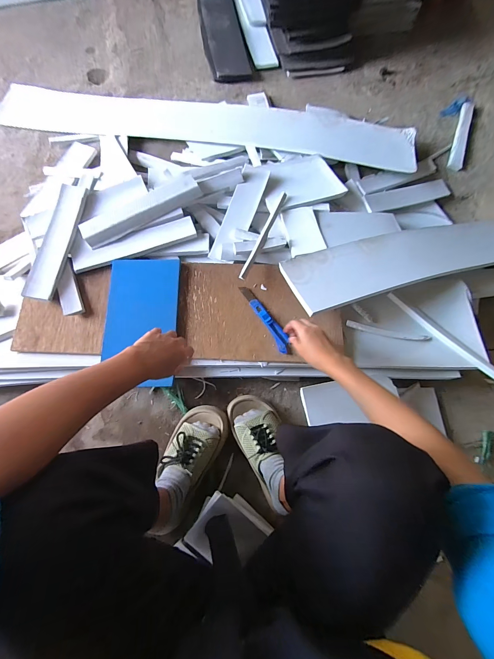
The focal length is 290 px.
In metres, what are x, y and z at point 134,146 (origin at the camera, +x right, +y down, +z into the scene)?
(-0.351, -0.572, 0.910)

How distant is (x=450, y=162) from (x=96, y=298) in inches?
42.35

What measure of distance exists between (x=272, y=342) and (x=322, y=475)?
379mm

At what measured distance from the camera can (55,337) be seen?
24.43 inches

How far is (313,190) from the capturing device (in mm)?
733

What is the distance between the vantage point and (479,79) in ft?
3.26

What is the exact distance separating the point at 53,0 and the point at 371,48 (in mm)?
1278

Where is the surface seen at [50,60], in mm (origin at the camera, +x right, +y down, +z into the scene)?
(-721, -984, 1065)

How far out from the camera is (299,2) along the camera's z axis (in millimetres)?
863

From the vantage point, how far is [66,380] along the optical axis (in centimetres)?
28.9

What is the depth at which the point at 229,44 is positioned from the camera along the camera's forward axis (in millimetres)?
1038

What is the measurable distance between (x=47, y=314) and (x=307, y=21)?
3.735 feet

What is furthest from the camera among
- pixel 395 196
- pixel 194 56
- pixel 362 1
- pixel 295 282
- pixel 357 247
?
pixel 194 56

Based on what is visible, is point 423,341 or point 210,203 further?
point 210,203

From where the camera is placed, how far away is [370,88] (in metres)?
0.99

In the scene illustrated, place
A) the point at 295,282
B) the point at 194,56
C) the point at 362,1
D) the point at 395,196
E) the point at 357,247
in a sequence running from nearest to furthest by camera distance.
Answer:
the point at 295,282 → the point at 357,247 → the point at 395,196 → the point at 362,1 → the point at 194,56

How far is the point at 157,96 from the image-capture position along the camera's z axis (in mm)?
983

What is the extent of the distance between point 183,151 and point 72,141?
1.175 ft

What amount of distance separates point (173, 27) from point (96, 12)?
32.4cm

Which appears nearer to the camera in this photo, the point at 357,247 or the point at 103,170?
the point at 357,247

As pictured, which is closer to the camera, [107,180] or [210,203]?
[210,203]

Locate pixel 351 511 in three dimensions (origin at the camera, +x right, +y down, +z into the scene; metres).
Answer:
(0.082, 0.142, 0.227)

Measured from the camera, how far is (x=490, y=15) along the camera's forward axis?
120.5cm
